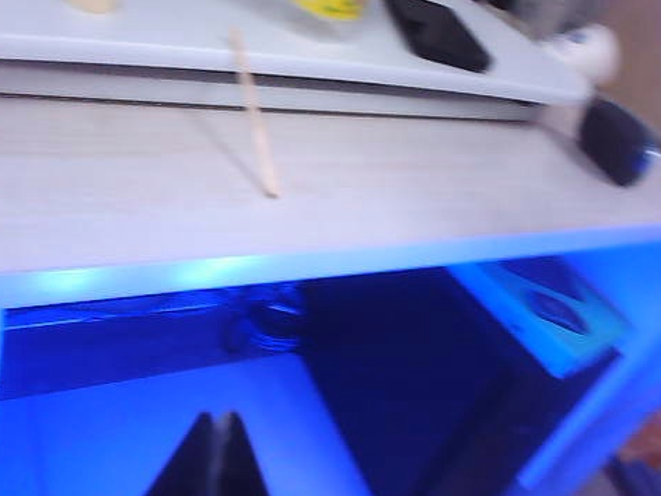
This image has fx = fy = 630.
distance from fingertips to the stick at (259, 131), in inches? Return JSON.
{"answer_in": 15.7}

